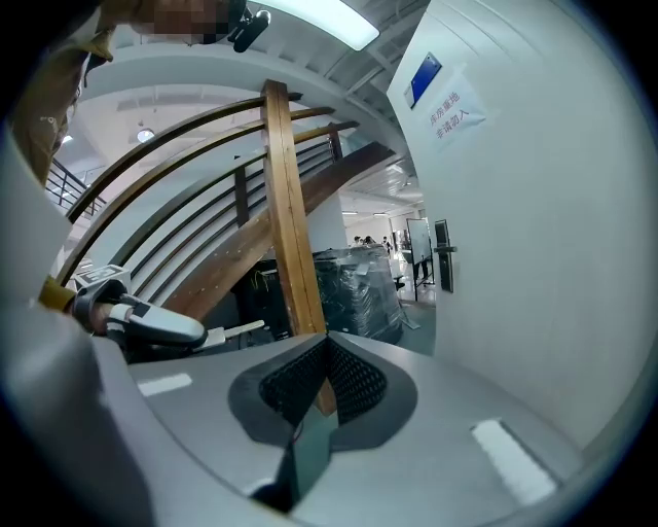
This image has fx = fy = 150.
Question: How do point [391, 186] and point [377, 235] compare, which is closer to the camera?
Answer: Point [391, 186]

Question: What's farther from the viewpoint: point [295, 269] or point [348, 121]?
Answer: Point [348, 121]

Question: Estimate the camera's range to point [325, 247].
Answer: 8.4 ft

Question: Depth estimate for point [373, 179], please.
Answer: 9.9 ft

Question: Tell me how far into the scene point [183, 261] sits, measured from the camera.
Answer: 4.6 ft

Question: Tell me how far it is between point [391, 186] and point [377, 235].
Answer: 6.1 ft

